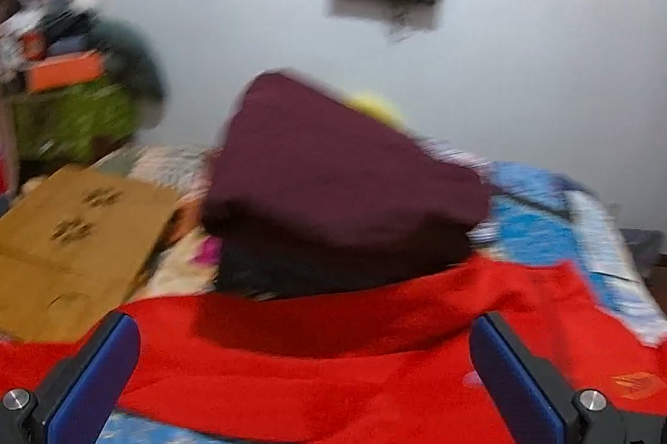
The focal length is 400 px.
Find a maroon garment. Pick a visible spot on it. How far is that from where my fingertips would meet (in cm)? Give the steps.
Where the fingertips would meet: at (302, 308), depth ~ 13.1 cm
Maroon garment: at (316, 181), depth ~ 34.0 cm
Forward = object depth - fingertip depth = 34.0 - 13.1 = 20.9 cm
Right of the fingertips ~ 1.1 cm
Down from the fingertips ~ -5.5 cm
Distance = sqrt(forward**2 + right**2 + down**2) = sqrt(20.9**2 + 1.1**2 + (-5.5)**2) = 21.6 cm
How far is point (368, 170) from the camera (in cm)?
36.4
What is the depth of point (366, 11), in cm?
133.9
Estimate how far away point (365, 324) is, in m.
0.365
